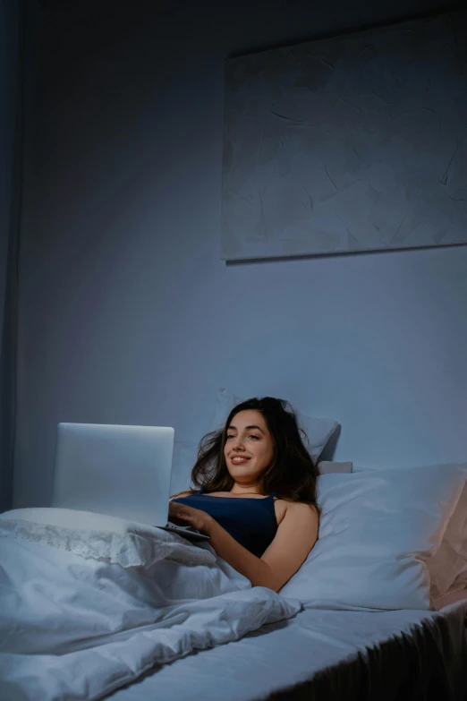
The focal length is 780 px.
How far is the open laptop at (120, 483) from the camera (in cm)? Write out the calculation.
Endpoints: (53, 477), (171, 476)
Actual span ≈ 24.6 cm
Span in pixels = √((171 − 53)² + (477 − 476)²) = 118 px
Distance = focal length × actual span / span in pixels = 780 × 24.6 / 118 = 162.6 cm
